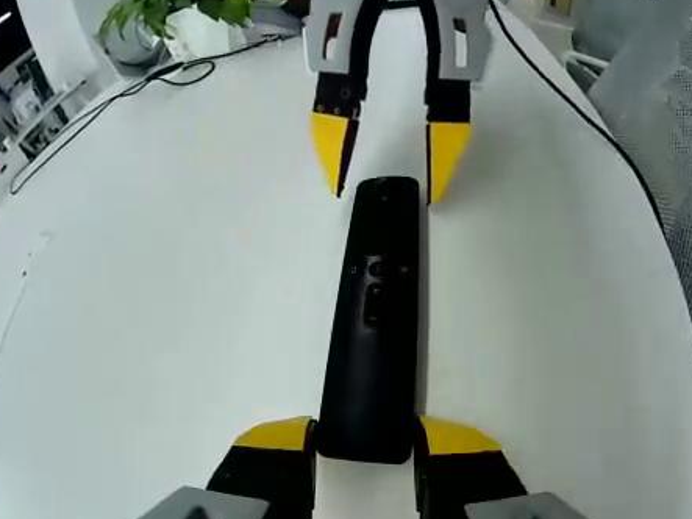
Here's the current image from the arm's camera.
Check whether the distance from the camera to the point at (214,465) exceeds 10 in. no
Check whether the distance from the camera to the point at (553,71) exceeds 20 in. no
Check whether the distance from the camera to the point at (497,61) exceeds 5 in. yes
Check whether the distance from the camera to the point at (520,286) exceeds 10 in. no
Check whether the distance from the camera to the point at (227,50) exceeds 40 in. no
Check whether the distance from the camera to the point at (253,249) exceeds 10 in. no
